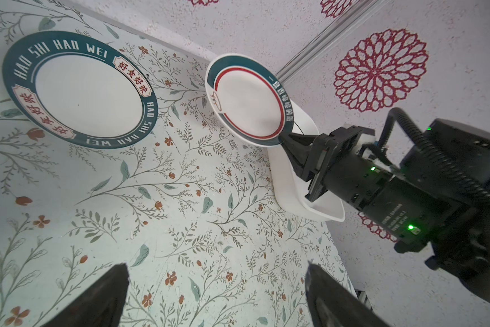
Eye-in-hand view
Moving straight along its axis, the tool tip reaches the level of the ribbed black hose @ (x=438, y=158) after 8.9 centimeters.
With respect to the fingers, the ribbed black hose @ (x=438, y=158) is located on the right.
